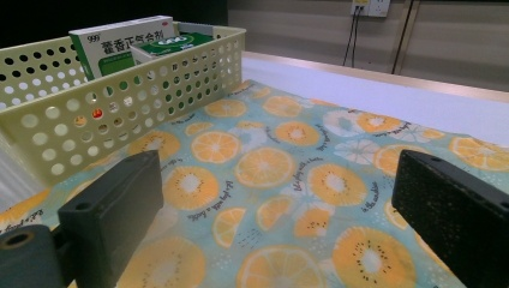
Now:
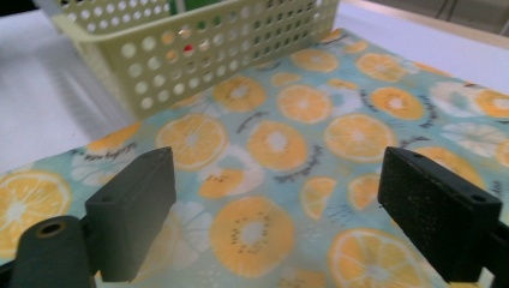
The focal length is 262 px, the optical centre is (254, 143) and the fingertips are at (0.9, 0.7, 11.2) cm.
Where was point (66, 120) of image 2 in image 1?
out of view
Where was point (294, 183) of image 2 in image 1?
[207, 218]
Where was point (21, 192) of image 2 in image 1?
out of view
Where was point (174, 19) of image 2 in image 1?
[77, 89]
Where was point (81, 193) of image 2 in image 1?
out of view
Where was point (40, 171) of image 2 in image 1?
out of view
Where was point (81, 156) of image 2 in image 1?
out of view
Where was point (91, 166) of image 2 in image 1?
out of view
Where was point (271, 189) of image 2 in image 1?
[185, 227]
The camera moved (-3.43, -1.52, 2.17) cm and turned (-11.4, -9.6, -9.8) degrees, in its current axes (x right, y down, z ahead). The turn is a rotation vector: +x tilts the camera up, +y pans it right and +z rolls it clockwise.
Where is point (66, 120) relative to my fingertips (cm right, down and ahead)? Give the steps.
Match in image 1: out of view, so can't triangulate
Estimated depth ≈ 23.6 cm
Right of the camera ≈ -17.1 cm
Down from the camera ≈ -2.1 cm
Offset = (right, down, depth) - fingertips = (-17.1, -2.1, 23.6) - (0.9, 0.7, 11.2) = (-18.0, -2.8, 12.4) cm
Between the fingers? no
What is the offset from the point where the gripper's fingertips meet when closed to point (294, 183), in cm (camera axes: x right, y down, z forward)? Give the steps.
Match in image 1: (207, 218)
Lens distortion: small
Without the rotation = (207, 218) rotated by (11.4, 9.6, 9.8) degrees = (245, 158)
Disparity in x = 245 - 294 = -49 px
Pixels from centre = 245 - 254 = -9 px
Depth = (focal length * move right - pixels from centre * move ahead) / disparity = (262 * (-3.43) - (-9) * 2.17) / (-49) = (-898.66 - (-19.53)) / (-49) = -879.13 / (-49) = 17.9 cm
Right of the camera = (x - centre x) * depth / focal length = (294 - 254) * 17.9 / 262 = 2.7 cm
Down from the camera = (y - centre y) * depth / focal length = (183 - 143) * 17.9 / 262 = 2.7 cm
Offset = (right, down, depth) - fingertips = (2.7, 2.7, 17.9) - (0.9, 0.7, 11.2) = (1.8, 2.0, 6.7) cm
Between the fingers? no
